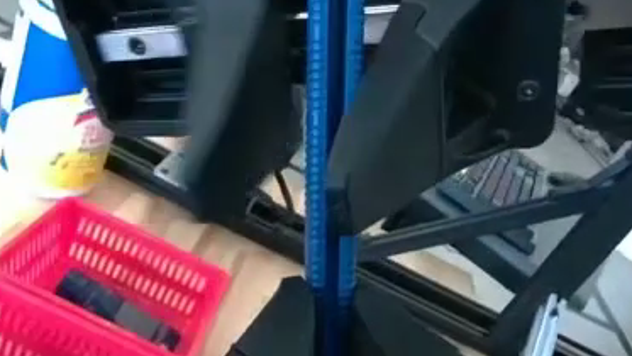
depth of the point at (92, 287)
16.5 inches.
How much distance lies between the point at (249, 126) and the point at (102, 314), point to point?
13.0 inches.
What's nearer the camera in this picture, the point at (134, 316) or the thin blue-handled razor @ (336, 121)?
The thin blue-handled razor @ (336, 121).
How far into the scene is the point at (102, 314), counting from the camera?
16.0 inches.
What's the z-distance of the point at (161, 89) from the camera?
7.2 inches.
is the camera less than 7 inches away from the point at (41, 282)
No.
